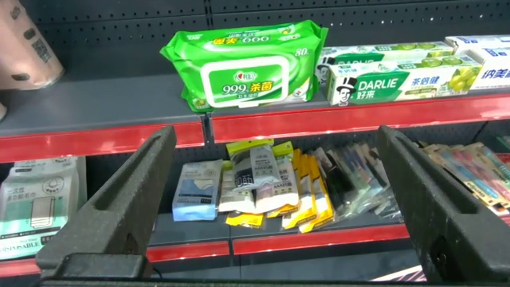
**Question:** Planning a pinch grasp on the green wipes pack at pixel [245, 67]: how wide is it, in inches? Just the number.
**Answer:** 4

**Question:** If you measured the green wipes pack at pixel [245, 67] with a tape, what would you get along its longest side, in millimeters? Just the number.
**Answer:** 179

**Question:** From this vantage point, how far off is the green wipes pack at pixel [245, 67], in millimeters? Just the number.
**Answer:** 334

